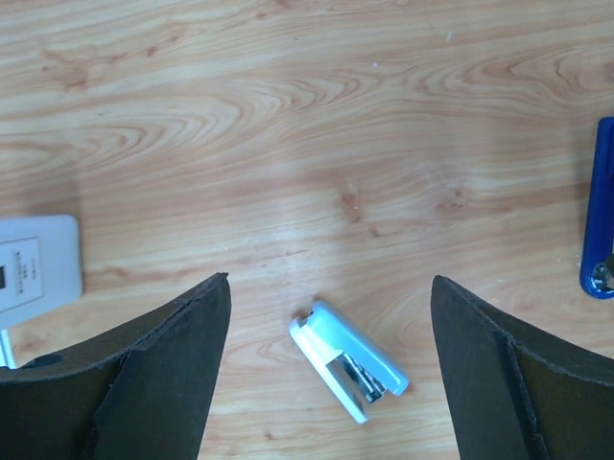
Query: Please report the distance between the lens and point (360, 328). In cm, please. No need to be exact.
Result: About 36cm from the camera.
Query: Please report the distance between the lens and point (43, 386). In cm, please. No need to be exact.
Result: About 5cm from the camera.
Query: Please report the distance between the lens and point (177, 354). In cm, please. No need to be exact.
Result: About 10cm from the camera.
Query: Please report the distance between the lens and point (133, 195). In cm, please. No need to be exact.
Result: About 37cm from the camera.
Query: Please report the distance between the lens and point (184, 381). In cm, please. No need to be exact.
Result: About 10cm from the camera.
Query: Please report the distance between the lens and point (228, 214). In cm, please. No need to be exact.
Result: About 36cm from the camera.
